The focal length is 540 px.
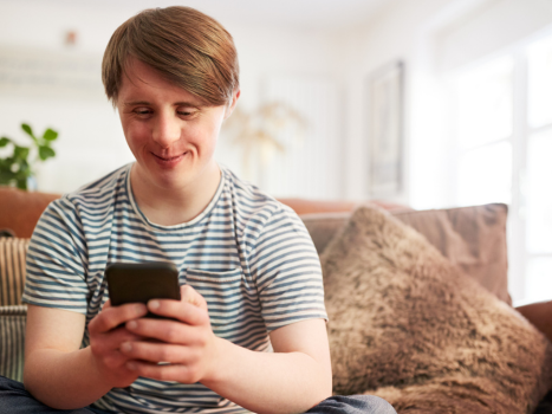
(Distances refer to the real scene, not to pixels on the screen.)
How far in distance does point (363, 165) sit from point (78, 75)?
255cm

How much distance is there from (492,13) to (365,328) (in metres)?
3.02

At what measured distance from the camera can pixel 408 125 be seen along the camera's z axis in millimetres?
4126

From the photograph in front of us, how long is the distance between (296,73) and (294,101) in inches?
11.4

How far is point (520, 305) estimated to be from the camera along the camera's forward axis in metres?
1.31

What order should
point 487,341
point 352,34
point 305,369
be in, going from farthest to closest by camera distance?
point 352,34 → point 487,341 → point 305,369

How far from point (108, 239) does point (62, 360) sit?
0.20 meters

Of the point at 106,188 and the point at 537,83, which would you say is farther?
the point at 537,83

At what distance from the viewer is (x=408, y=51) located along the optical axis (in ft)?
13.7

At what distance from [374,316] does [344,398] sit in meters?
0.36

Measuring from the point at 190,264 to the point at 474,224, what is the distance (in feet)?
2.65

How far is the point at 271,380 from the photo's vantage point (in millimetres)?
706

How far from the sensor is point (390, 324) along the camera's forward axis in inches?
42.9

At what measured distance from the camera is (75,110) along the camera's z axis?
4524 millimetres

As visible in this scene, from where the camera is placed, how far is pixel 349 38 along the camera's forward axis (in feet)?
16.8

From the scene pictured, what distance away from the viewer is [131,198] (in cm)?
89

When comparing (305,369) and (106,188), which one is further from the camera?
(106,188)

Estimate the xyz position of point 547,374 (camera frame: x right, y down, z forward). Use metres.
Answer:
(0.54, 0.33, 1.06)

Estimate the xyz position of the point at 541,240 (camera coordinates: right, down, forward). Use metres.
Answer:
(1.58, 0.20, 3.16)

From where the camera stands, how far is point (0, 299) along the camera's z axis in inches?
47.8

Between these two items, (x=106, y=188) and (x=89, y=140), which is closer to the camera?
(x=106, y=188)

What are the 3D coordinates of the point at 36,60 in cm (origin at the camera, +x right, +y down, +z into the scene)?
(-194, -118, 444)

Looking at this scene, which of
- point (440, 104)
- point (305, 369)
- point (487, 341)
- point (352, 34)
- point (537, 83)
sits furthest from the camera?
point (352, 34)
